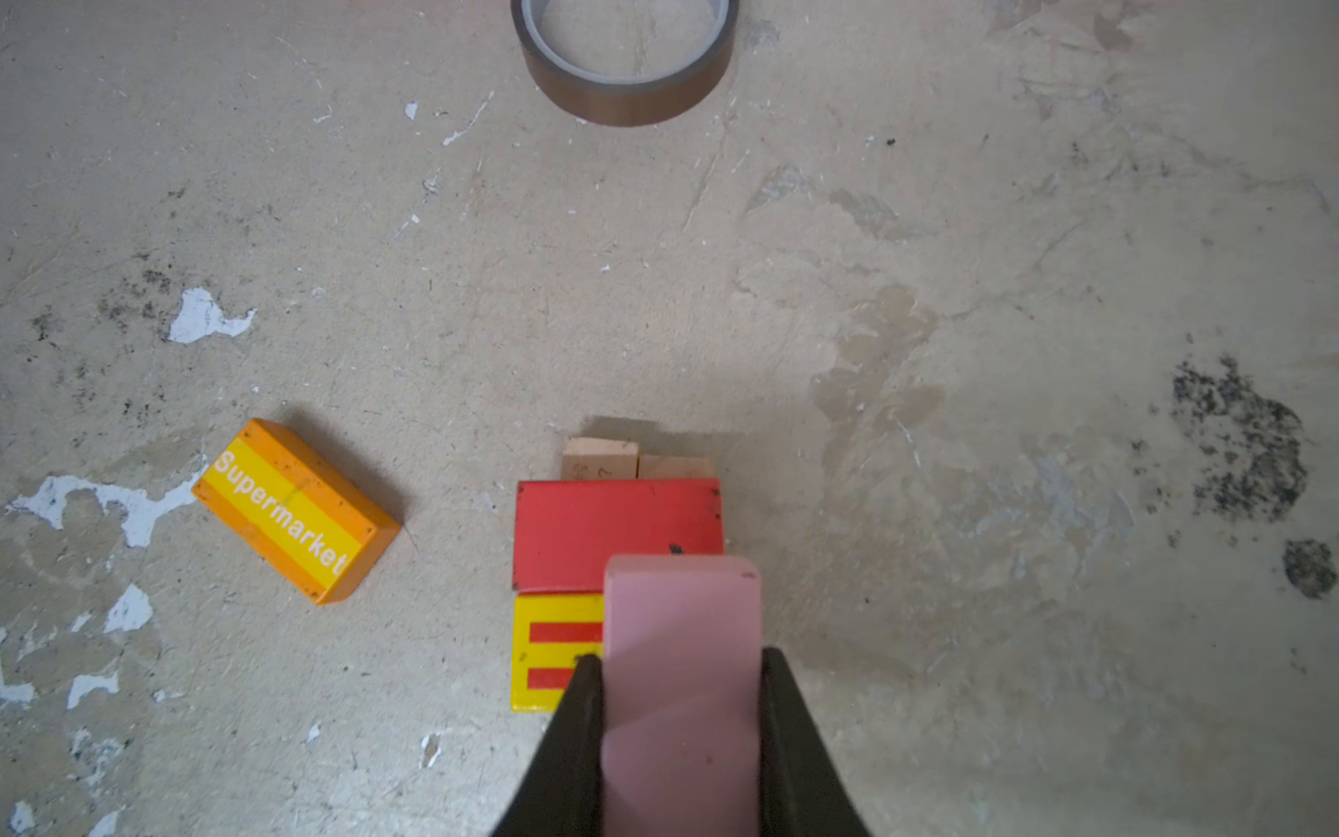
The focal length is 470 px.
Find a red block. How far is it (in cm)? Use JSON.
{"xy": [616, 532], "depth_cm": 13.4}
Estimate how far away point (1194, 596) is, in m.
0.160
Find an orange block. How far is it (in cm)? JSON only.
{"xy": [293, 511], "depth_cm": 15.0}
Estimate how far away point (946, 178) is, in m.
0.192
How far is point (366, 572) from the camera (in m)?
0.158
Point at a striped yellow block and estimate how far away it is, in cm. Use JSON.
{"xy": [555, 653], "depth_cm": 12.8}
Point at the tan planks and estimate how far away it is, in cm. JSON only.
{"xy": [598, 457], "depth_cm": 15.4}
